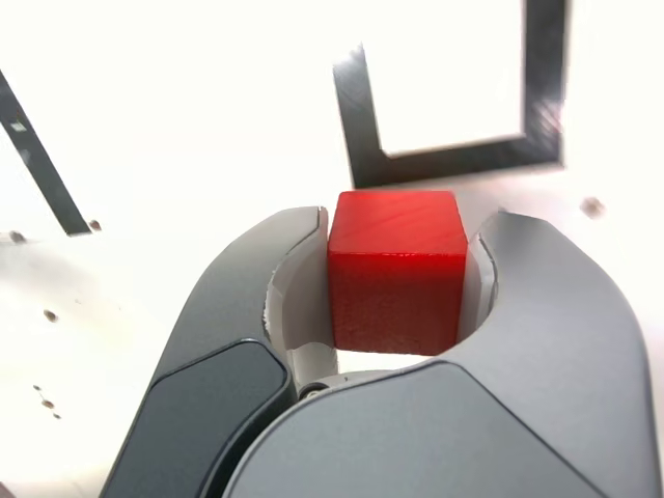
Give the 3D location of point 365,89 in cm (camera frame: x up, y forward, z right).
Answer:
(7.2, 18.1, 1.6)

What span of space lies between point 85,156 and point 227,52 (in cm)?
10.6

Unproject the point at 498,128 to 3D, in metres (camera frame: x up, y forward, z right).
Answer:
(0.054, 0.179, 0.075)

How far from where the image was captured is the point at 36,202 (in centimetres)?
24.8

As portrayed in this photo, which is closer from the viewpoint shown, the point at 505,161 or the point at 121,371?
the point at 505,161

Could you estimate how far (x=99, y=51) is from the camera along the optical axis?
0.638 feet

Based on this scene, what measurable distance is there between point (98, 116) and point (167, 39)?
60 millimetres

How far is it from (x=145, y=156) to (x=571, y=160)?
21.2 centimetres

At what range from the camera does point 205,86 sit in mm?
193

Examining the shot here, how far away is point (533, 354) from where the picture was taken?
62 mm

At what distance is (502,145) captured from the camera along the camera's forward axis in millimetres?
182

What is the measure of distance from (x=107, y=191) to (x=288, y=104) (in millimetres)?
123

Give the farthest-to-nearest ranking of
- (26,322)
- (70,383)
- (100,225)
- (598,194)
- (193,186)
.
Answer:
(70,383), (26,322), (100,225), (193,186), (598,194)

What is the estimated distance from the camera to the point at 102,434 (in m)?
0.37

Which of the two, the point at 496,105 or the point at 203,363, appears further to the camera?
the point at 496,105

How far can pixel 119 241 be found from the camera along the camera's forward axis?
25.2 centimetres

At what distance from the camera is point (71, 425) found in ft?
1.23

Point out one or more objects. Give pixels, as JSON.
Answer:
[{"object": "red cube", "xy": [397, 265]}]
